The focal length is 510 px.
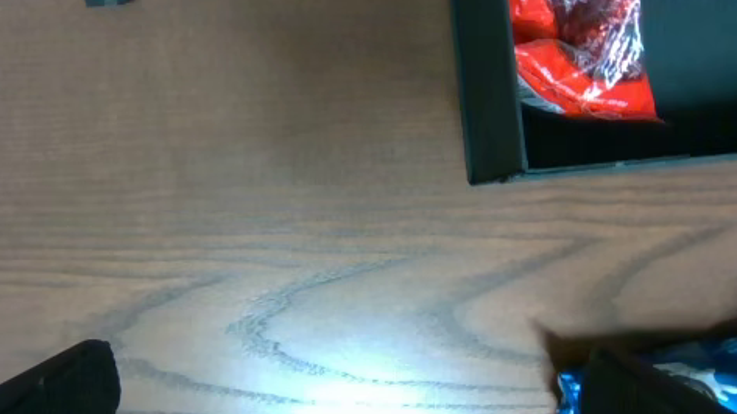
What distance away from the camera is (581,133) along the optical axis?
303 mm

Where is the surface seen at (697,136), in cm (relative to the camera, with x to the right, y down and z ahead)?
(19.5, -4.2, 30.7)

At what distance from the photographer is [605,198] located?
0.308 metres

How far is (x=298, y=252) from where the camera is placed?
296 millimetres

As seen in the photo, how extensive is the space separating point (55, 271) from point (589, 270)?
315mm

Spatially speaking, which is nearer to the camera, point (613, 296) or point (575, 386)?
point (575, 386)

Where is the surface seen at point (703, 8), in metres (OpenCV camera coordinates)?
(0.201, -0.120, 0.308)

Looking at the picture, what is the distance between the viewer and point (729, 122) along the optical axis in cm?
30.9

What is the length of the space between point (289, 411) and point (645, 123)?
270mm

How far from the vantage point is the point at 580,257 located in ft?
1.007

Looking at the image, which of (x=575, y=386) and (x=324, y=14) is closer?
(x=575, y=386)

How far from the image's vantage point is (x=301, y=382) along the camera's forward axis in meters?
0.296

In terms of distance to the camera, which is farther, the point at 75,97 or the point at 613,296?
the point at 613,296

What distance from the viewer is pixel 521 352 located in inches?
11.99

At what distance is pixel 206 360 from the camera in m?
0.292

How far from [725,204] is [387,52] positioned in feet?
0.733

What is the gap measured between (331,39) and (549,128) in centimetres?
13.9

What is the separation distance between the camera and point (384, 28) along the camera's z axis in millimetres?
299

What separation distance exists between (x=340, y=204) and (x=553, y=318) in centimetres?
14.3

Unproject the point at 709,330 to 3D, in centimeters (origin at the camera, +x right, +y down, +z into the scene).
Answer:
(20.4, 7.4, 31.2)

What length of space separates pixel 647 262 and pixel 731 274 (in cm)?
5.2
